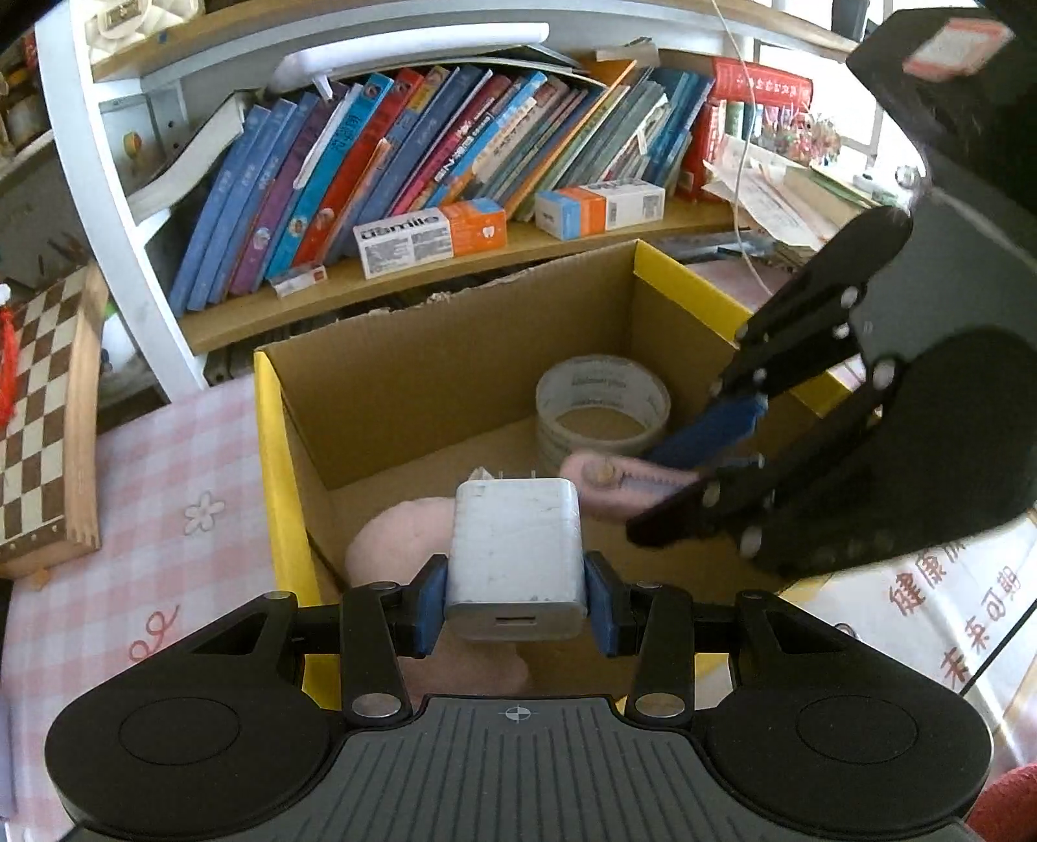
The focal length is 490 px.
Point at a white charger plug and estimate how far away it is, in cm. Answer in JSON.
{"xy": [516, 557], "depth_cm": 13.5}
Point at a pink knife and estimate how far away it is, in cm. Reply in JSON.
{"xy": [623, 486], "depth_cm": 17.9}
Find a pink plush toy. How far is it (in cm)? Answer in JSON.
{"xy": [396, 545], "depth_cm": 19.3}
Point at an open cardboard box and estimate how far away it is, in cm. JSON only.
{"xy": [454, 363], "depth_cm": 27.8}
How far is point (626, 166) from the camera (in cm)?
49.2
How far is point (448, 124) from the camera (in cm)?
39.2
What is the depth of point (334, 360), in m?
0.24
